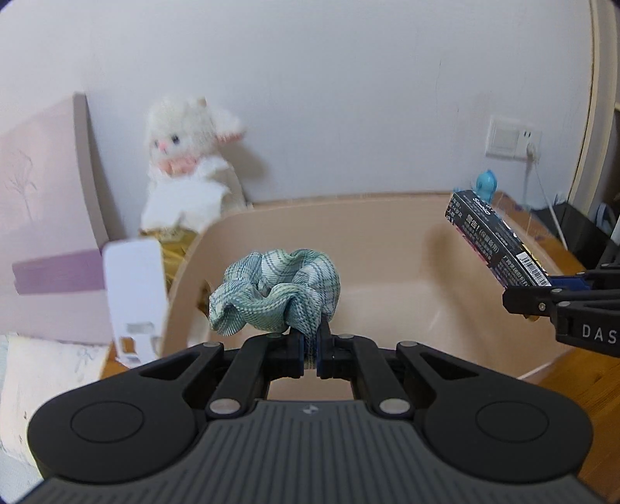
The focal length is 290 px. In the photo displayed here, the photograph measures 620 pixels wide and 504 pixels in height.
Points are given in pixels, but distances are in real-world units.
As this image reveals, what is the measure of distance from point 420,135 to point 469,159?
13.4 centimetres

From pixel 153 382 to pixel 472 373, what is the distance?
90 mm

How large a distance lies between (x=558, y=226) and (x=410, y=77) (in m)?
0.438

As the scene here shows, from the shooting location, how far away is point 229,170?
0.375 metres

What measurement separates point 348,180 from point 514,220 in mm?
347

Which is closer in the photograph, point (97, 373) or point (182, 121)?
point (182, 121)

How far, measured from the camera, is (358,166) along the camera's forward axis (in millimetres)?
520

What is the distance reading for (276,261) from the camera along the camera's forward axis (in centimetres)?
14.5

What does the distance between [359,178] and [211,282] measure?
1.236ft

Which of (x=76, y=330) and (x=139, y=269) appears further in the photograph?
(x=76, y=330)

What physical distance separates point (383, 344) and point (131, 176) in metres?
0.524

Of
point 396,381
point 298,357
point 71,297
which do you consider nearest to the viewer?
point 396,381

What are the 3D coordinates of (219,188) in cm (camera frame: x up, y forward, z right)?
(7.6, 32.2, -10.8)

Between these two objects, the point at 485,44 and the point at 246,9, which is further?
the point at 485,44

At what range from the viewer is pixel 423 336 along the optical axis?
0.281 metres

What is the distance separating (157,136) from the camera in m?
0.341

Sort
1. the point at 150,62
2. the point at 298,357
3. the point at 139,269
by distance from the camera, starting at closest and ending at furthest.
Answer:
the point at 298,357, the point at 139,269, the point at 150,62

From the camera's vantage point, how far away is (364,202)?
275 mm

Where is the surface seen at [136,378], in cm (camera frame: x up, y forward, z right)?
(-3.5, 6.4, -4.8)

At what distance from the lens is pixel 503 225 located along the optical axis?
18.2cm

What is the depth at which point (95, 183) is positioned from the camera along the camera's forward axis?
1.506ft

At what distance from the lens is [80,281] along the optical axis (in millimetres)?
460

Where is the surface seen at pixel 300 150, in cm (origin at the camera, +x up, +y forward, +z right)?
(18.1, 49.0, -1.8)
